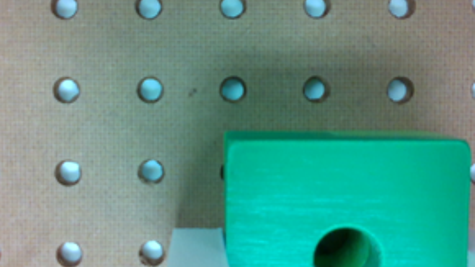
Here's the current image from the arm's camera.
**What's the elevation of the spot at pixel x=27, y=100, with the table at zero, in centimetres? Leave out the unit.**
0.0

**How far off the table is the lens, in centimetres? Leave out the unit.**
15.2

